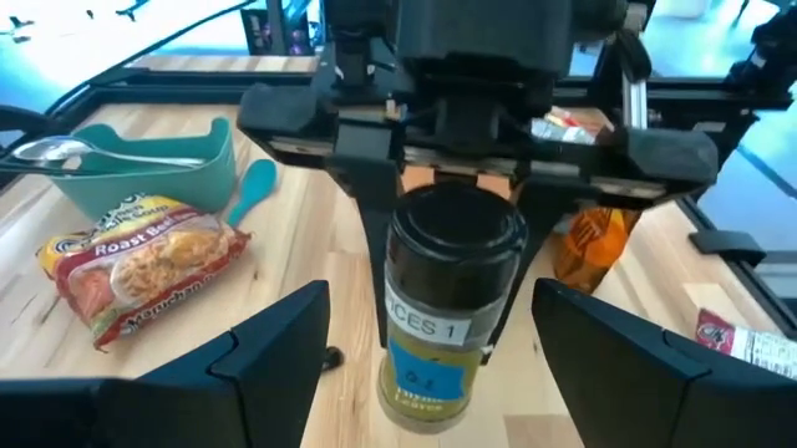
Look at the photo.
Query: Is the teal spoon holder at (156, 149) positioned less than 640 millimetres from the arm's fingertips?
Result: yep
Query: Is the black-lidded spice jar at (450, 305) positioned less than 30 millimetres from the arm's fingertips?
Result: yep
